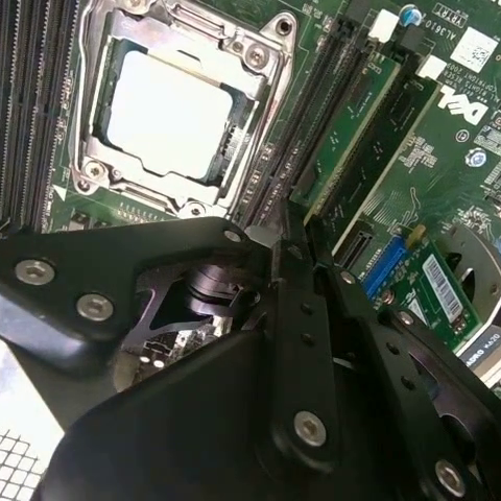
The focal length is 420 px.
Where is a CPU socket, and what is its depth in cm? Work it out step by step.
Position in the image: (185, 86)
Opposite edges: (84, 98), (272, 118)
Span in pixels = √((272 - 84)² + (118 - 98)²) = 189 px
Real span ≈ 7.5 cm
Depth = focal length · real span / span in pixels = 420 · 7.5 / 189 = 16.7 cm
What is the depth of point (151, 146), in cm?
16.9
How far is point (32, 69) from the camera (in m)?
0.159
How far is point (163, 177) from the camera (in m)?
0.176
